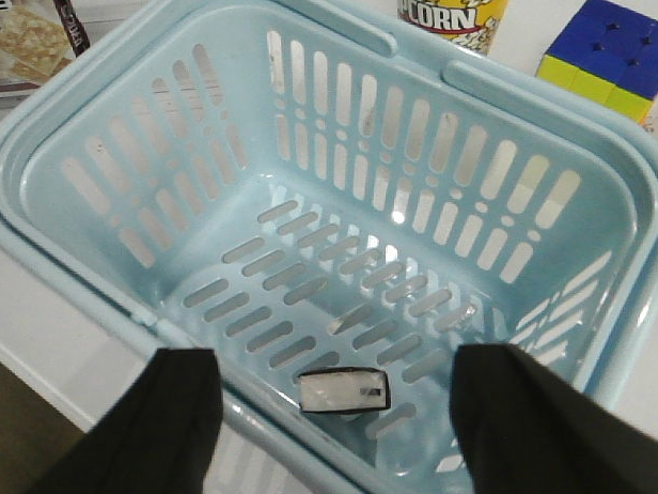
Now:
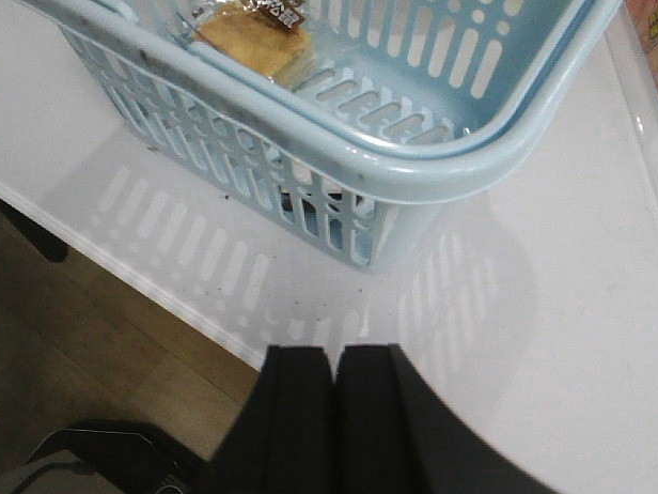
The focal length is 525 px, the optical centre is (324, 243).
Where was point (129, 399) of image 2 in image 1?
hidden
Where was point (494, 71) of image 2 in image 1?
[524, 266]
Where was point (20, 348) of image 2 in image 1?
[45, 424]
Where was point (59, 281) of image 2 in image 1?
hidden
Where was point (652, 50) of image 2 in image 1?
out of view
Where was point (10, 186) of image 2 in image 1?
[32, 369]
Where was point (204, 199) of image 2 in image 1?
hidden
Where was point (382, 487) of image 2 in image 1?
on the gripper
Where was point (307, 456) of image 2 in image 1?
on the gripper
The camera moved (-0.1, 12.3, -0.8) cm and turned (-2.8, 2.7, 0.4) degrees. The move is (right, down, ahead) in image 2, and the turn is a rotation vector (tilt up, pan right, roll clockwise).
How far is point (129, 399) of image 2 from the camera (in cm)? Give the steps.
In image 1: hidden, so can't triangulate
Depth ≈ 115.9 cm
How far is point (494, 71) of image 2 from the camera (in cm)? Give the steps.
In image 1: (524, 266)
Lens distortion: small
With the camera's turn undone = (524, 266) rotated by (2.8, -2.7, -0.4) degrees = (496, 239)
Parallax in y = 239 - 71 = 168 px
Pixels from centre = 239 - 243 = -4 px
Depth = (focal length * move down - pixels from centre * move ahead) / parallax = (525 * 12.3 - (-4) * (-0.8)) / 168 = (6457.5 - 3.2) / 168 = 6454.3 / 168 = 38.4 cm
